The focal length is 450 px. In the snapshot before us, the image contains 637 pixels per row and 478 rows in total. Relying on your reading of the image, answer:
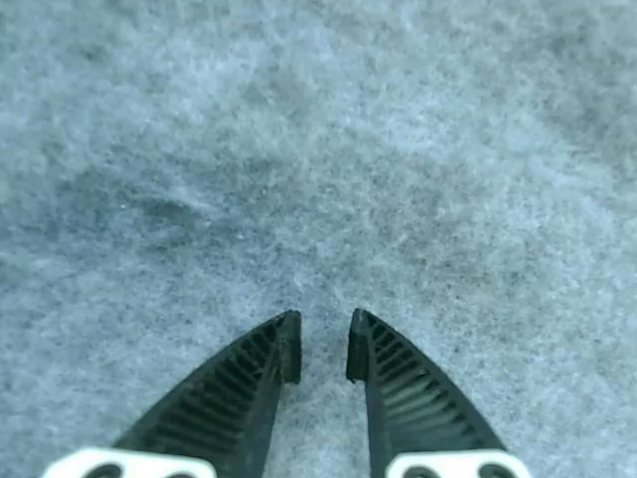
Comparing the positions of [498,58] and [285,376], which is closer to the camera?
[285,376]

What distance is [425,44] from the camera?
13.1 cm

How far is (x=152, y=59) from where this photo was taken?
11.6 cm

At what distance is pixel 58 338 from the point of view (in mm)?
113

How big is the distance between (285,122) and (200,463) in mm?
83

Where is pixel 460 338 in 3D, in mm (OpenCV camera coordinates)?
(38, 29, 132)

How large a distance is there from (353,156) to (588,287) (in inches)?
3.27

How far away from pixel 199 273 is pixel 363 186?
0.164 feet

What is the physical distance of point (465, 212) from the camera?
130mm

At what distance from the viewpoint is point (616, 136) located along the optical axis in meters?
0.139

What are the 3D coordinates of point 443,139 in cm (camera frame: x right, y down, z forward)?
(3.3, -2.9, 12.9)

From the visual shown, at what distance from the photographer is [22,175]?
0.360 feet

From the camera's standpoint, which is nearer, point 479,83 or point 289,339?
point 289,339

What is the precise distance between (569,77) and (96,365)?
0.157 metres

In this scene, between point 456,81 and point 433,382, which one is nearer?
point 433,382

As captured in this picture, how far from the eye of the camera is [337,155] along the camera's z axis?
123 millimetres

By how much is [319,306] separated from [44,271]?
7.0 cm

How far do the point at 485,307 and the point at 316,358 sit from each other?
5.2cm

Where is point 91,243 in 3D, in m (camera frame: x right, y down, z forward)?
(-0.060, 0.001, 0.113)

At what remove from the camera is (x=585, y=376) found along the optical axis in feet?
0.458

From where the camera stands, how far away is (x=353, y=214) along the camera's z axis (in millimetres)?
124
